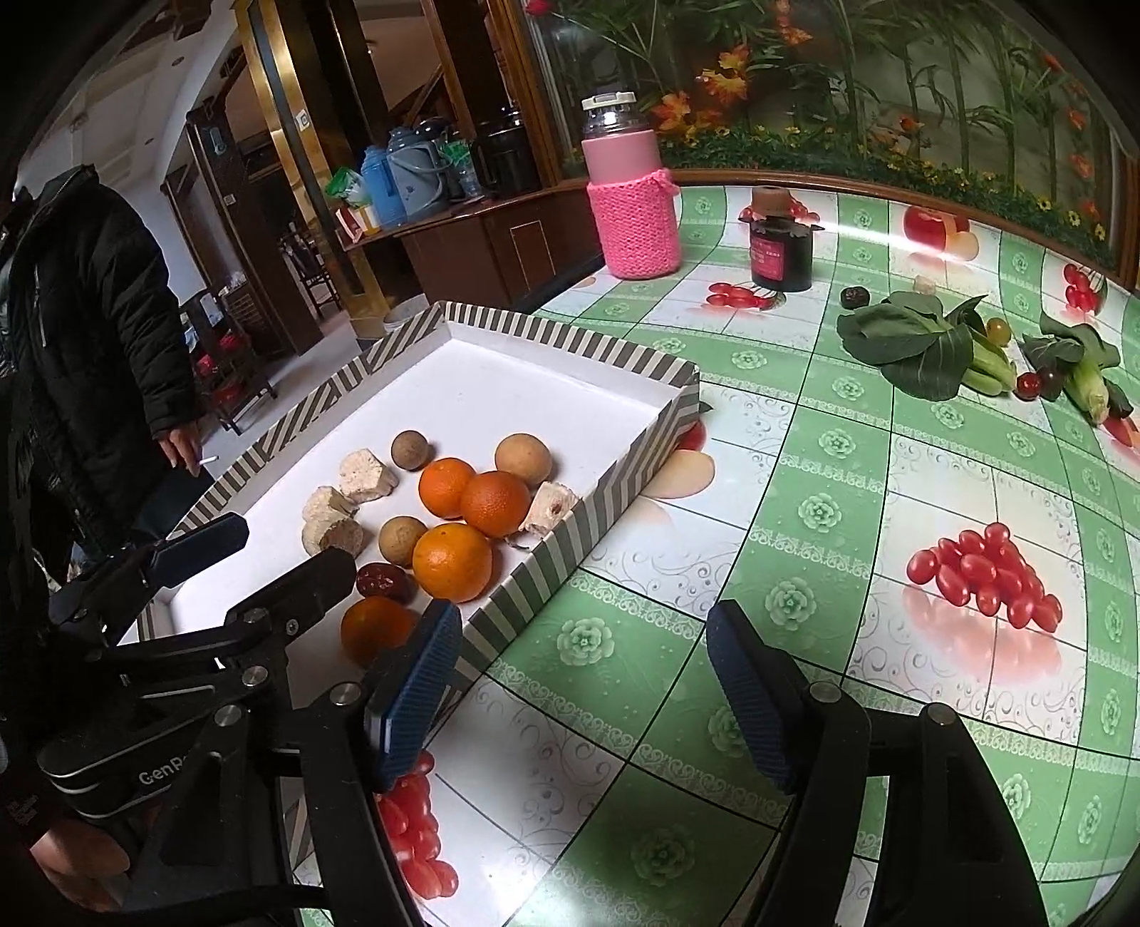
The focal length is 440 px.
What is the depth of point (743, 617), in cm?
9.9
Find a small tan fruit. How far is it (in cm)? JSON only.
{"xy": [397, 539], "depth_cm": 18.7}
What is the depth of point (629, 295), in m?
0.36
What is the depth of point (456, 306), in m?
0.30
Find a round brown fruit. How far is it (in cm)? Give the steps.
Pixel: (520, 455)
Opposite edges: (499, 444), (550, 472)
Apparent span = √((550 − 499)² + (472 − 444)²) = 58 px
Real span ≈ 2.8 cm
Depth = focal length × real span / apparent span = 440 × 2.8 / 58 = 21.2 cm
